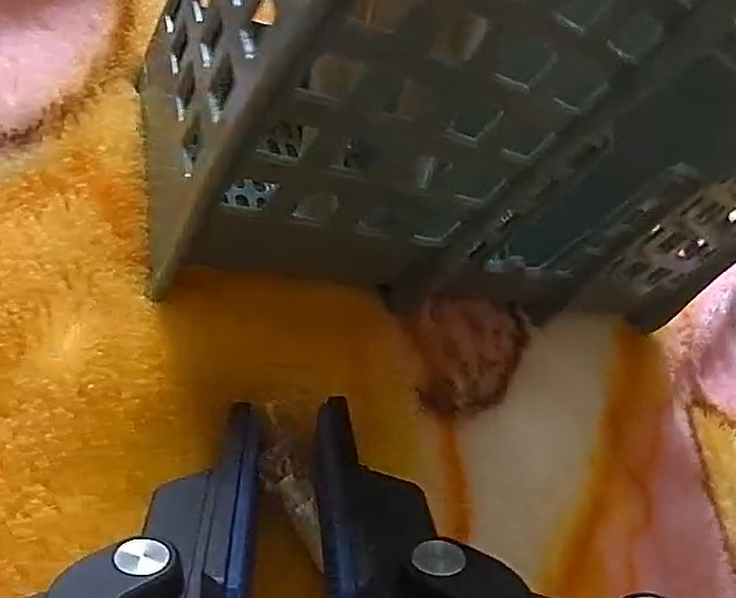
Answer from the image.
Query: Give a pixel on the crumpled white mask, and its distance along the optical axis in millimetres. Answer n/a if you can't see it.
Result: n/a
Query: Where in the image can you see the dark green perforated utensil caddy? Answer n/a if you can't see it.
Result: x=455, y=30
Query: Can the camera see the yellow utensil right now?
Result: No
